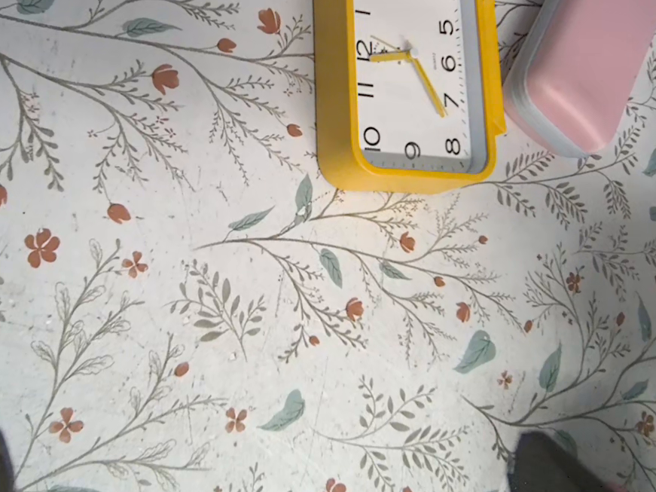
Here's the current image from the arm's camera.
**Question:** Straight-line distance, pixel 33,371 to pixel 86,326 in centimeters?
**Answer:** I'd say 2.9 centimeters.

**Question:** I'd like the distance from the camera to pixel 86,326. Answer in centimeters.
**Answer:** It's 24.3 centimeters away.

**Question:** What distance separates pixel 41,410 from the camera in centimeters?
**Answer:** 23.4 centimeters from the camera.

